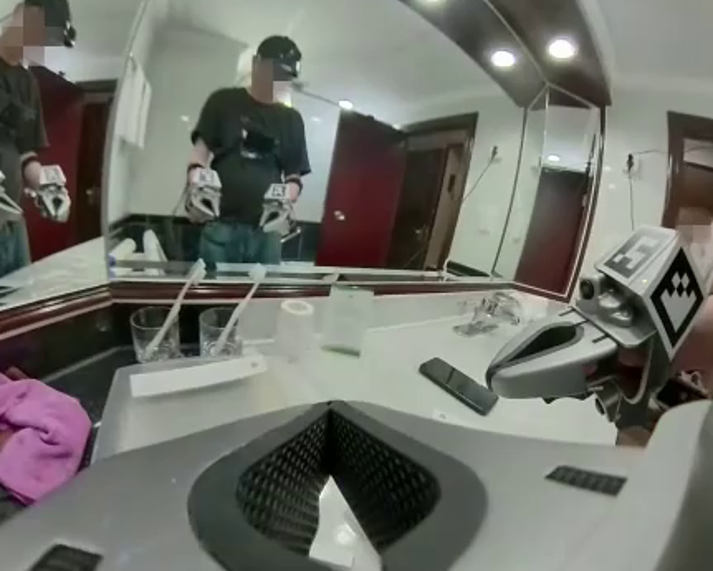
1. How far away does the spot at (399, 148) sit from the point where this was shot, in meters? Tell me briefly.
Somewhere near 2.100 m.
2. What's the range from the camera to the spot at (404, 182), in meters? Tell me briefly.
2.235 m or so.
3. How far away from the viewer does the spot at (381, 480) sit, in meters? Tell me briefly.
Somewhere near 0.076 m.
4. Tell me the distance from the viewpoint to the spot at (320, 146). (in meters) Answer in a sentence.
It's roughly 1.840 m from the lens.
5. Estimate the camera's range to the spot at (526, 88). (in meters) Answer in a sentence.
Its depth is about 1.002 m.
